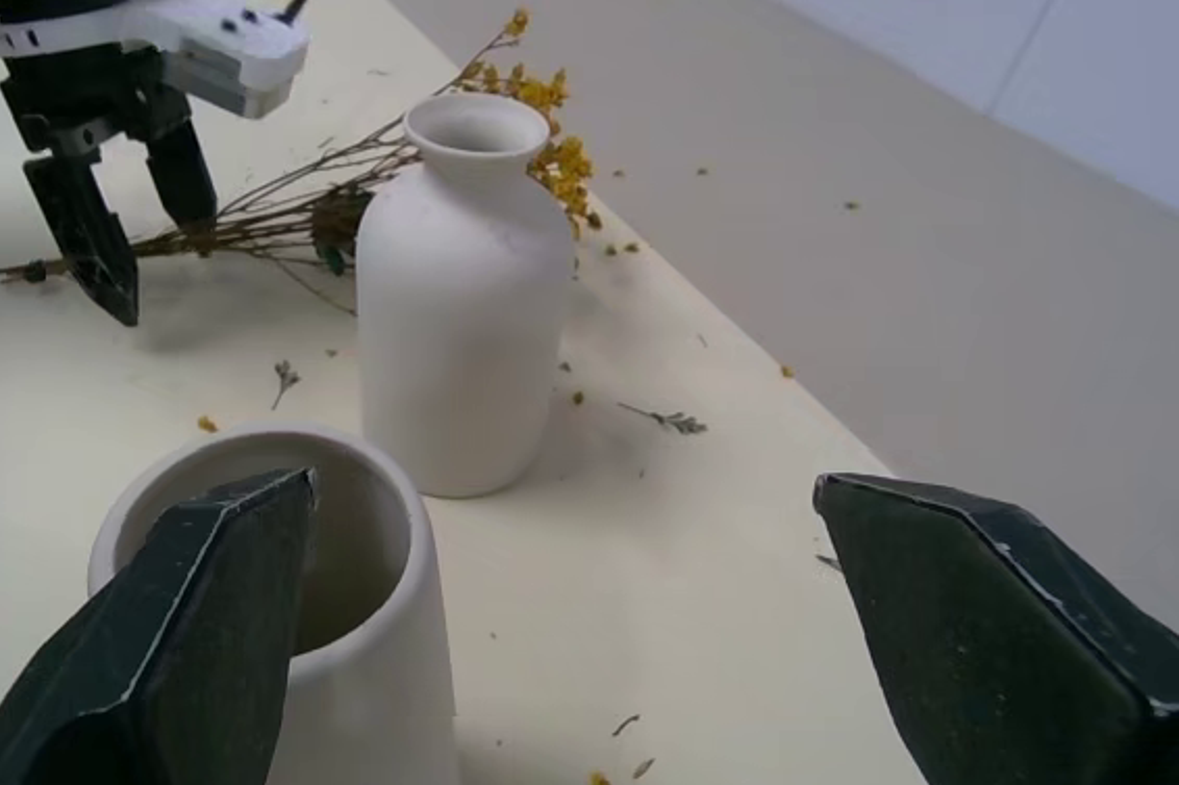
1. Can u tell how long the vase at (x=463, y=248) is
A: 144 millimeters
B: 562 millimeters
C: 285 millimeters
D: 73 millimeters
A: 144 millimeters
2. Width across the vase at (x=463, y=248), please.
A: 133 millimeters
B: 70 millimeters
B: 70 millimeters
